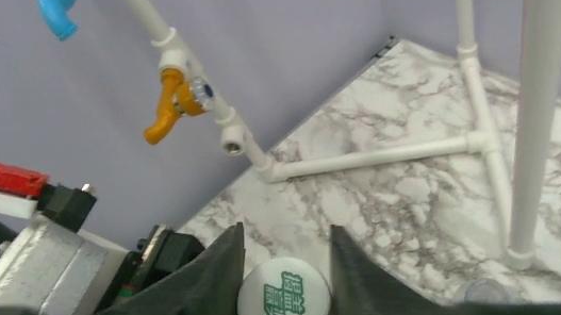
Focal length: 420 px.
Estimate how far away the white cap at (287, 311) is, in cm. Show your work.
Physical size ≈ 2.7 cm
Edge pixels: (239, 314), (330, 310)
Size in pixels = √((330 - 239)² + (314 - 310)²) = 91 px
Distance from the camera = focal length × physical size / size in pixels = 420 × 2.7 / 91 = 12.5 cm
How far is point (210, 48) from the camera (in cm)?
66.0
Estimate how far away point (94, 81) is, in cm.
57.6
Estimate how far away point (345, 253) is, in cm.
11.2
